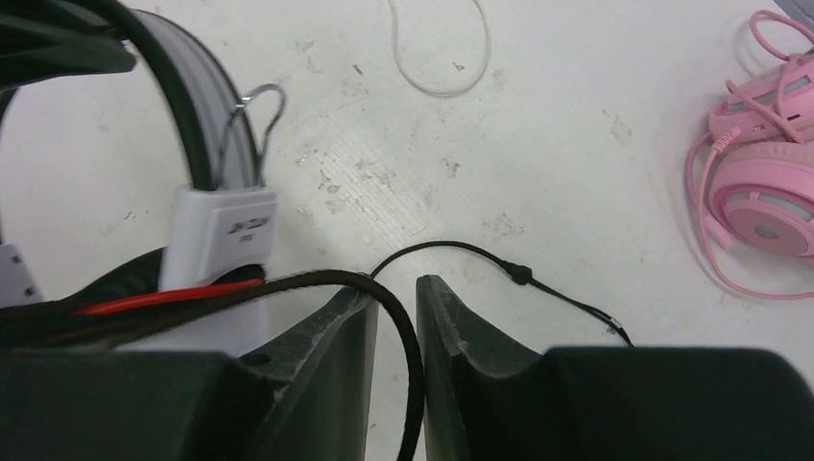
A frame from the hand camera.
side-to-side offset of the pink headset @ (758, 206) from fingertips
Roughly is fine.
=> 11 inches right
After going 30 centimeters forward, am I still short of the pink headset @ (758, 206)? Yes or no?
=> no
